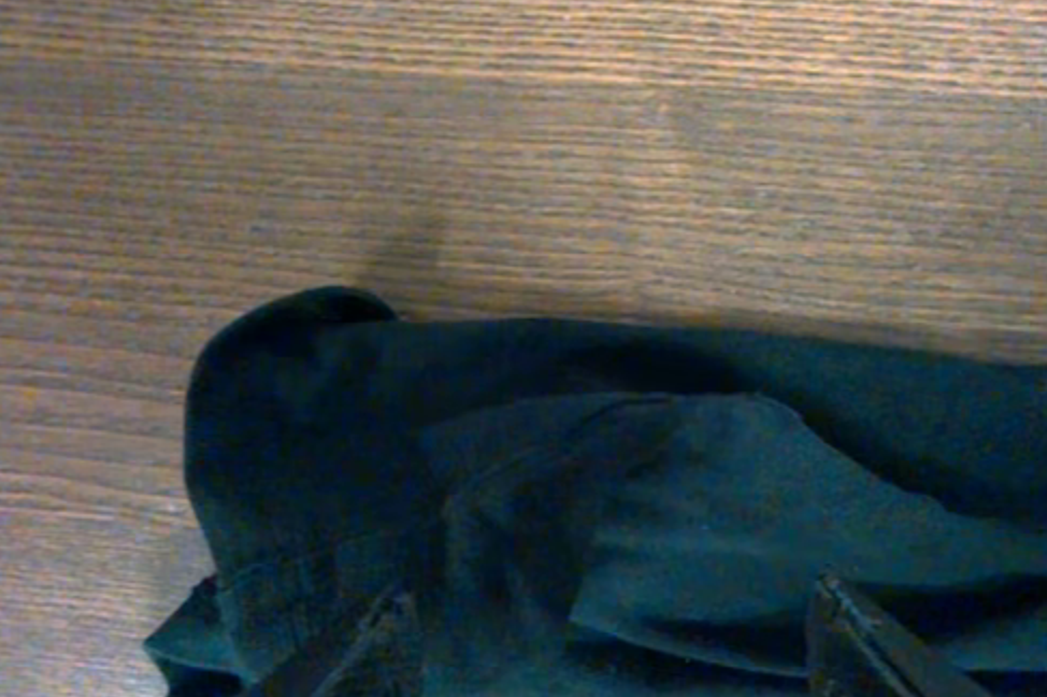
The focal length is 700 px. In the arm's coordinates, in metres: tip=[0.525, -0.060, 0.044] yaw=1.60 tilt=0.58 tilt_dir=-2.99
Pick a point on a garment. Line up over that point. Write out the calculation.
Garment: pixel (596, 482)
Where the gripper would land: (629, 563)
Offset right in the image ≈ -0.007 m
Offset up in the image ≈ 0.015 m
Image right, in the arm's axes = (cos(yaw), sin(yaw)) = (cos(1.60), sin(1.60)) = (-0.029, 1.000)
Image up, in the arm's axes = (-sin(yaw), cos(yaw)) = (-1.000, -0.029)
Move = offset right × image right + offset up × image up = -0.007 × (-0.029, 1.000) + 0.015 × (-1.000, -0.029) = (-0.015, -0.007) m
Goal = tip + move = (0.525, -0.060) + (-0.015, -0.007) = (0.510, -0.067) m
Length of the move = √((-0.015)² + (-0.007)²) = 0.017 m
Lined up before the move (within 0.02 m)? 0.017 < 0.02, so yes
